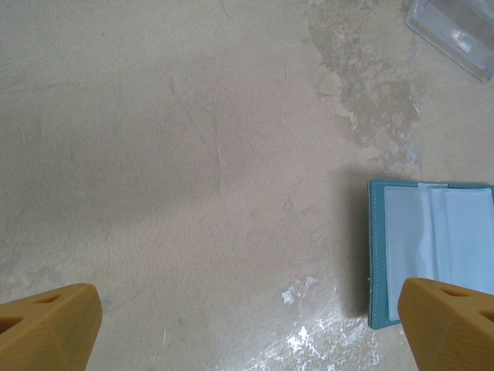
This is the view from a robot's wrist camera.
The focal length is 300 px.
**Question:** Is the open card holder located at (x=431, y=247) at a distance of less than 10 centimetres from the tips of the gripper fingers?
A: No
B: Yes
**Answer:** A

**Question:** How far ahead, along the approach direction, is the case located at (x=455, y=31) from the gripper fingers?
A: 56 centimetres
B: 12 centimetres
C: 26 centimetres
**Answer:** C

**Question:** State the lateral offset of the case located at (x=455, y=31) with respect to the gripper tips.
A: left: 20 centimetres
B: right: 20 centimetres
**Answer:** B

